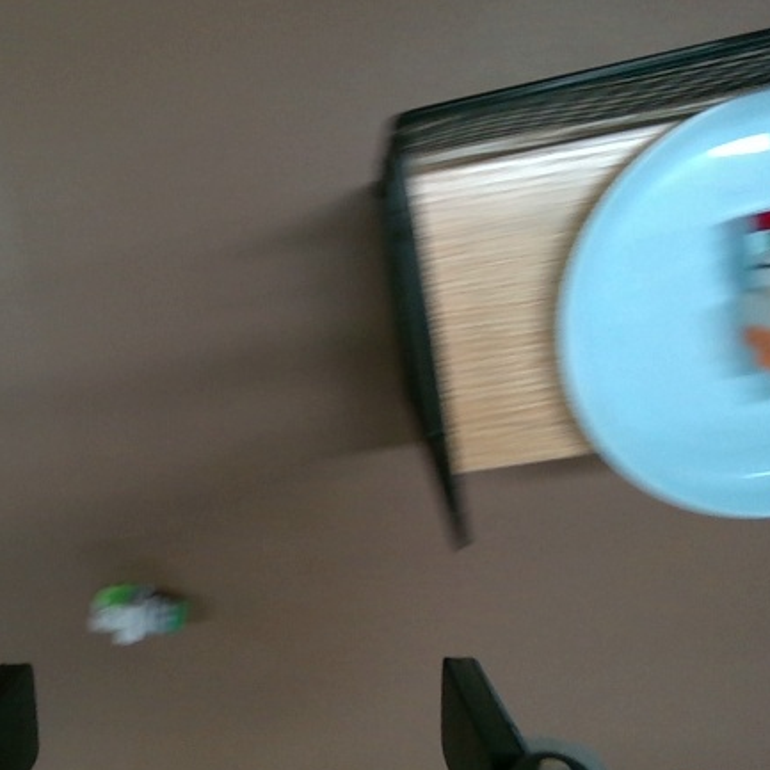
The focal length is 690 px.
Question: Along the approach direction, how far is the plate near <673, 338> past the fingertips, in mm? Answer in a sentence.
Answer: Measured along the approach axis, the fingertips are short of the plate near <673, 338> by 149 millimeters.

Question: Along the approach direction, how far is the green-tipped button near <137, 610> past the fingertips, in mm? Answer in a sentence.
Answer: Measured along the approach axis, the fingertips are short of the green-tipped button near <137, 610> by 358 millimeters.

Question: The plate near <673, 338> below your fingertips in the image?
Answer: No.

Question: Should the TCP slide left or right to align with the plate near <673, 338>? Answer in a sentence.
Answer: In this image, the plate near <673, 338> sits on the gripper's right.

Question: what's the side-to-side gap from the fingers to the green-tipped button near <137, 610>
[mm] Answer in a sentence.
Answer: To line the gripper up with the green-tipped button near <137, 610>, it needs to move 105 millimeters to the left.

